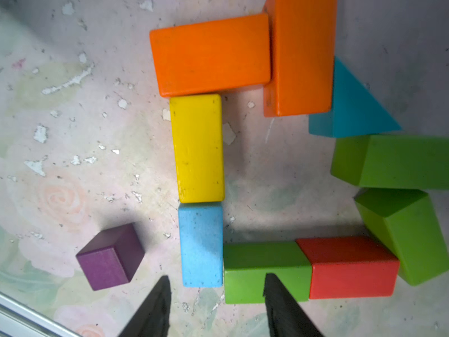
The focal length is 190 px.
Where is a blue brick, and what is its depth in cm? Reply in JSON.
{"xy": [201, 245], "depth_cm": 12.5}
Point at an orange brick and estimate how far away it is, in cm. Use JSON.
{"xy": [210, 55], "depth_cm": 9.7}
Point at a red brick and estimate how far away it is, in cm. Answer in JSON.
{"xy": [350, 267], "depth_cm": 12.9}
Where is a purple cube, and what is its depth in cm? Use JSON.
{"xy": [110, 256], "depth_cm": 12.5}
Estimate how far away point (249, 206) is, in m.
0.148
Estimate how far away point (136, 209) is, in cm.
14.8
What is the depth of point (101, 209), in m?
0.148
